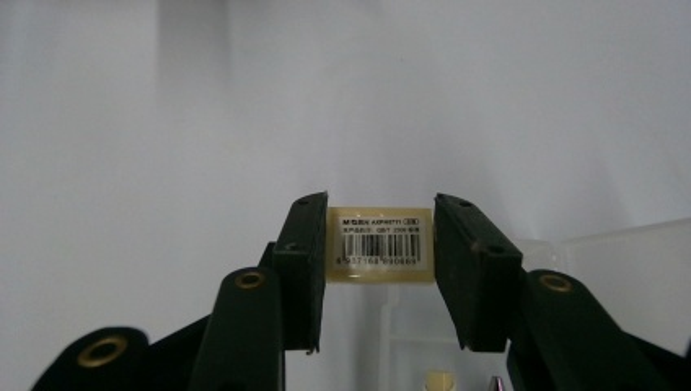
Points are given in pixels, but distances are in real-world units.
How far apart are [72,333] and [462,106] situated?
21.5 centimetres

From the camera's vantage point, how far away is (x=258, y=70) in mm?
198

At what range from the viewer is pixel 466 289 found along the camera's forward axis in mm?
73

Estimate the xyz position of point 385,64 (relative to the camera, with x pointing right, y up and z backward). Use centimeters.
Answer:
(2.3, 7.6, -20.5)

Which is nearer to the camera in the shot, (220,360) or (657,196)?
(220,360)

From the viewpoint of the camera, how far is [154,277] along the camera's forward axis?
15.7 centimetres

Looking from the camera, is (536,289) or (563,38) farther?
(563,38)

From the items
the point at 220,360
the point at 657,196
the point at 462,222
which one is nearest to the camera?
the point at 220,360

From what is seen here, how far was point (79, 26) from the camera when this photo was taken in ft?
0.663

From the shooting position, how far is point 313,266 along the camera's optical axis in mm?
72

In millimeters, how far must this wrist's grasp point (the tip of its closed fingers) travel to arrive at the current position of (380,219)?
26

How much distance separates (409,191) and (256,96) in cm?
9.7

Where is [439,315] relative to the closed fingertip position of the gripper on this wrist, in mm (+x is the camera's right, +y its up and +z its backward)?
(33, -47, -45)

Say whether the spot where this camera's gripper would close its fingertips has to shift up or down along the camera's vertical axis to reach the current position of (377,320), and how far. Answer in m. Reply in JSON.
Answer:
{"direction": "down", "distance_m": 0.048}

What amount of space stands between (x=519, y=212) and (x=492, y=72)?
0.284ft

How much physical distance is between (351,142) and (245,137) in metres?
0.055

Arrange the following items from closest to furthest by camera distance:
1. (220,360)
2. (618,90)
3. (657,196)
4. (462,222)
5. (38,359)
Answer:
(220,360) → (462,222) → (38,359) → (657,196) → (618,90)

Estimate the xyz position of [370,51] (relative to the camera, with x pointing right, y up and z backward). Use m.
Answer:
(0.015, 0.085, -0.208)

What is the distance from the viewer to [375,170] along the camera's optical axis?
0.181 meters

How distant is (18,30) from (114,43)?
53mm

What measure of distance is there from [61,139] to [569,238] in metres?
0.259

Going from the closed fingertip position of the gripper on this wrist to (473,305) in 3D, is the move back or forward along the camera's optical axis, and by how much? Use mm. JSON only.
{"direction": "back", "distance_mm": 42}

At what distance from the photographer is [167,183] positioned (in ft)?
0.564

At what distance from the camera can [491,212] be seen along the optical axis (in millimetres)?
176

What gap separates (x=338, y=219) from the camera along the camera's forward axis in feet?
0.288

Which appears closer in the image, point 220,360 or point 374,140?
point 220,360

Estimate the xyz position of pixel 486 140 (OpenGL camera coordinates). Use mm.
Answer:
(76, 29, -191)
